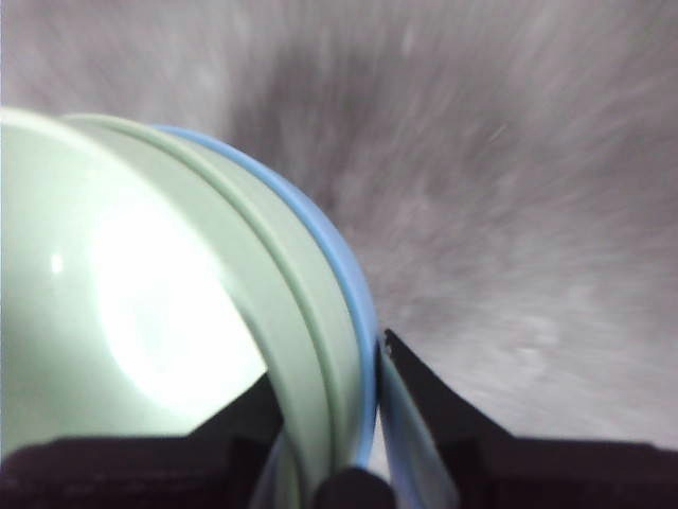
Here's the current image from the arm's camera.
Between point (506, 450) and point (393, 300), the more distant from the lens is point (393, 300).
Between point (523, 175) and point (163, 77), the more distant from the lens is point (163, 77).
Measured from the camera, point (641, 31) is 0.157 m away.
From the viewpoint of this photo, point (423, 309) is 0.192 m away.
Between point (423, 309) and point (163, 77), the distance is 0.159 m.
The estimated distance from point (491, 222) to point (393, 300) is 0.050 m.
